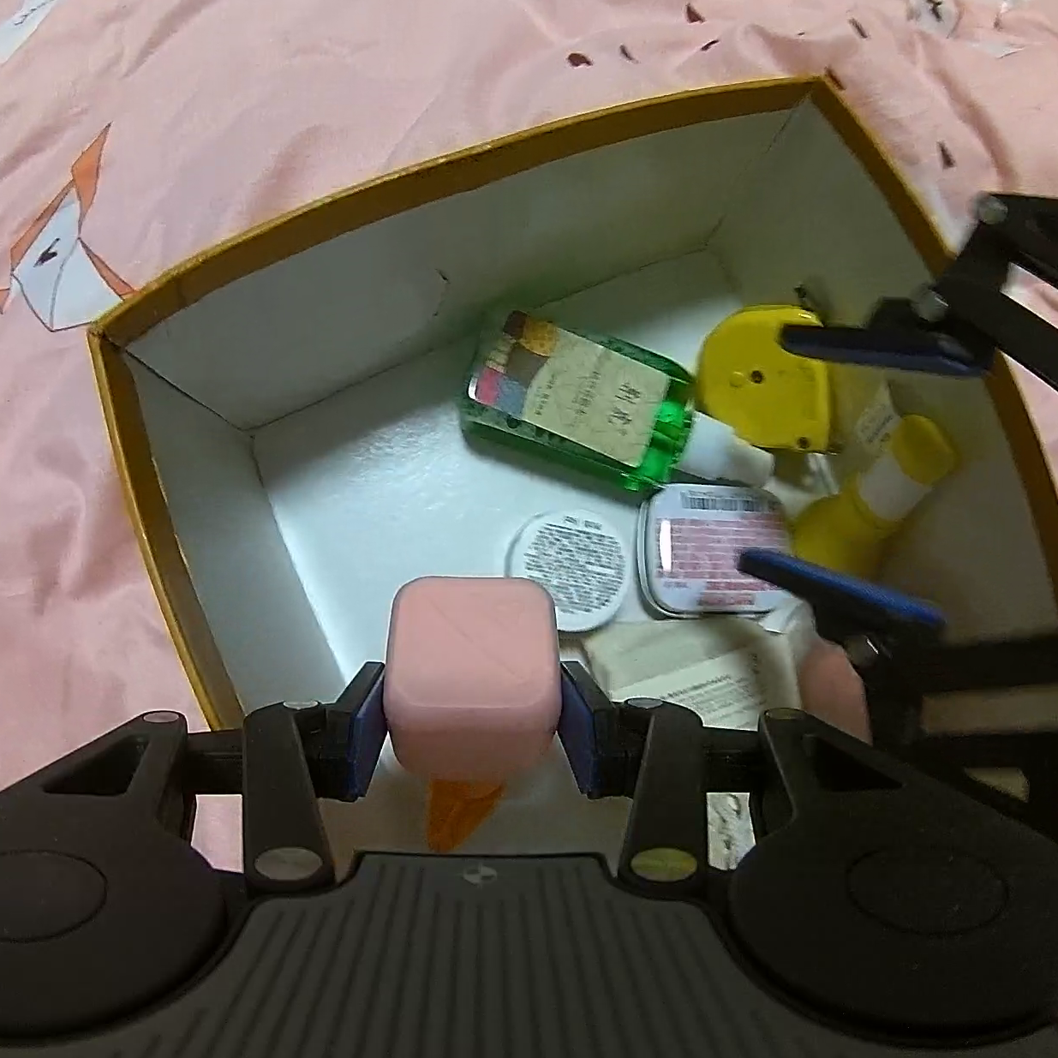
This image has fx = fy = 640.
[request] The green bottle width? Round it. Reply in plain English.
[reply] In reality, the green bottle is 2 in wide.
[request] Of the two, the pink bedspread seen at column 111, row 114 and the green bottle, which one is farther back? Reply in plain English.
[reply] Between the pink bedspread and the green bottle, the greater distance from the camera belongs to the pink bedspread.
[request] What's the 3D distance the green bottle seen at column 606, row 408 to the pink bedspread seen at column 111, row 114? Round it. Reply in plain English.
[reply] The pink bedspread seen at column 111, row 114 lies at a distance from the green bottle seen at column 606, row 408 of about 13 in.
